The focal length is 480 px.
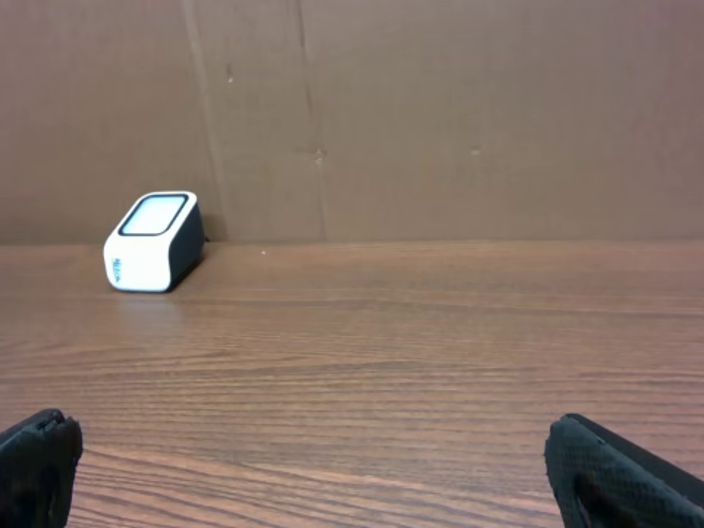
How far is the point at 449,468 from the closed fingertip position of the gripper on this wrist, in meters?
0.24

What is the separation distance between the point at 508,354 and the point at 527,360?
0.051 ft

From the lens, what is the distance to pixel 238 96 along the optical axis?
1.940 ft

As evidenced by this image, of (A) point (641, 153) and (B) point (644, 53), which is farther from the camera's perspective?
(A) point (641, 153)

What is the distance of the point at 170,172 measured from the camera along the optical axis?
0.66 m

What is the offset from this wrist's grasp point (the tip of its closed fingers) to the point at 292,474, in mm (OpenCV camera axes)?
(-33, 104, 216)

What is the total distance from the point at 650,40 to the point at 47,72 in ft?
2.41

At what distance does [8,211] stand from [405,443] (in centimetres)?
77.7

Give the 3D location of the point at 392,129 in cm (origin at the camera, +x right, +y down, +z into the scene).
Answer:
(4.8, -16.2, 57.8)

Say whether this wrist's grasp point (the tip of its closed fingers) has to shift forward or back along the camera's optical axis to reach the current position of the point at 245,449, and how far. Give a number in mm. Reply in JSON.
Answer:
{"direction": "forward", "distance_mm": 238}

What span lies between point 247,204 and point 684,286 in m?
0.51

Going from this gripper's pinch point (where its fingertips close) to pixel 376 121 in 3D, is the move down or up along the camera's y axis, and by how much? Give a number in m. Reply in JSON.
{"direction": "up", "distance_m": 0.207}

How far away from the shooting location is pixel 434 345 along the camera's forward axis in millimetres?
428

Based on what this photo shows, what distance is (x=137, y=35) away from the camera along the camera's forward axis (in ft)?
1.90

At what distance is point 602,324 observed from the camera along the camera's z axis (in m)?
0.43

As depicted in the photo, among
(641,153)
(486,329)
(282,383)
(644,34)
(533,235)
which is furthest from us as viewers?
(533,235)

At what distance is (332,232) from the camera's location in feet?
2.14

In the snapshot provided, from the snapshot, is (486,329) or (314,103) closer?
(486,329)

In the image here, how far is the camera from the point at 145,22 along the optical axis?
570mm

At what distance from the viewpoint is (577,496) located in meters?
0.09

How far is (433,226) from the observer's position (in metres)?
0.62

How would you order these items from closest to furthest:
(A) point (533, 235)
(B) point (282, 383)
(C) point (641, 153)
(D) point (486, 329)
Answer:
(B) point (282, 383) < (D) point (486, 329) < (C) point (641, 153) < (A) point (533, 235)

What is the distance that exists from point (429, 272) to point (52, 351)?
0.41 m

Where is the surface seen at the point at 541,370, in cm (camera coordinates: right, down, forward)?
(15.1, 8.5, 38.8)

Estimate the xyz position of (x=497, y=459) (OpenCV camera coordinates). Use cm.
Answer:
(9.4, 12.6, 31.3)

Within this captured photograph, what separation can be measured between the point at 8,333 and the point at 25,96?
36.5 centimetres
